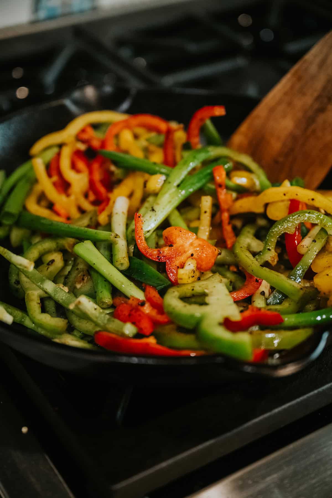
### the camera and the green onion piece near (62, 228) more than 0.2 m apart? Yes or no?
Yes

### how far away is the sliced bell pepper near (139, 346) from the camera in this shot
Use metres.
0.414 m

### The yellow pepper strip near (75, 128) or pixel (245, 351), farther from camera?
The yellow pepper strip near (75, 128)

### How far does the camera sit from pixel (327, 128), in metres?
0.562 m

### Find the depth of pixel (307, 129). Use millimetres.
575 mm

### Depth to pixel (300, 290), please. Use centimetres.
44.9 cm

